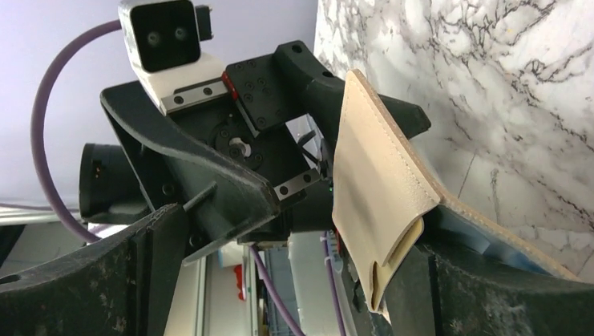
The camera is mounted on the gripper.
range to the point at (165, 176) = 181 millimeters
extra depth of the point at (138, 156) over the point at (414, 293) = 79 millimeters
the point at (138, 156) → the point at (165, 176) length = 17 millimeters
depth margin the point at (288, 13) over the point at (546, 70) = 411 millimeters
the point at (148, 71) observed depth = 217 millimeters
